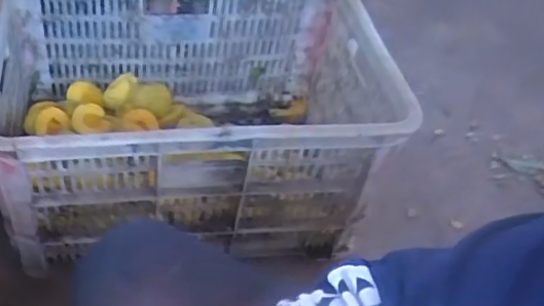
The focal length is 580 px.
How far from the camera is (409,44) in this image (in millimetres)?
1287

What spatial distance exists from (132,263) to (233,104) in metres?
0.71

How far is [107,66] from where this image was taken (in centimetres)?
91.8

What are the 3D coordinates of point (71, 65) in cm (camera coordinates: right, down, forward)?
(-32.5, -14.3, 90.5)

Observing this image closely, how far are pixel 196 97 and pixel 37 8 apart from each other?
12.04 inches

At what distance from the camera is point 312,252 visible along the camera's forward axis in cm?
86.4

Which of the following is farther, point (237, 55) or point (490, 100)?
point (490, 100)

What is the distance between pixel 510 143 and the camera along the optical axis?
115.9cm

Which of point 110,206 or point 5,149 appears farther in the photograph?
point 110,206

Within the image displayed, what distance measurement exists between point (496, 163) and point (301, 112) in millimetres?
354

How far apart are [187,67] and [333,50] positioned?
23.2 cm

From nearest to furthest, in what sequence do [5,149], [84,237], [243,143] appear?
[5,149] → [243,143] → [84,237]

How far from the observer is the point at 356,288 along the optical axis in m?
0.32

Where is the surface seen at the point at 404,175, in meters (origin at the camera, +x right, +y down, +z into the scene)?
(0.223, 0.040, 1.053)

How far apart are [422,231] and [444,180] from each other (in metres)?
0.14

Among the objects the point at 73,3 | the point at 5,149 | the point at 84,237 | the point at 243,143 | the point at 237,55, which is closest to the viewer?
the point at 5,149

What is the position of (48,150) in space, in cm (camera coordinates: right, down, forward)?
(-24.4, -0.4, 60.3)

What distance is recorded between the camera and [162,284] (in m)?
0.33

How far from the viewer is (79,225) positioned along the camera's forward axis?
72.8 cm

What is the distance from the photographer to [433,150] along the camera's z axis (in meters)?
1.11

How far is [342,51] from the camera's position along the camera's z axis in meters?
0.88

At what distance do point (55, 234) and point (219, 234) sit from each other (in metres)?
0.22

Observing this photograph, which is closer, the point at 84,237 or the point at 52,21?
the point at 84,237
